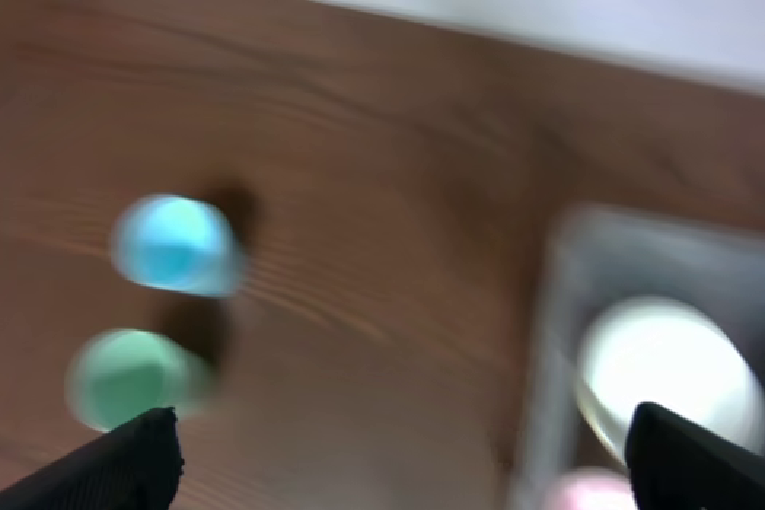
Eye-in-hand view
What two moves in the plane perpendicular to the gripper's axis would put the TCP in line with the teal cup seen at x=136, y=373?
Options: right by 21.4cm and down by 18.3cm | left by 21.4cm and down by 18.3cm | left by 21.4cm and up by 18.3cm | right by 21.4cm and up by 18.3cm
left by 21.4cm and down by 18.3cm
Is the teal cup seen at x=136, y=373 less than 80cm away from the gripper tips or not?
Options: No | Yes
Yes
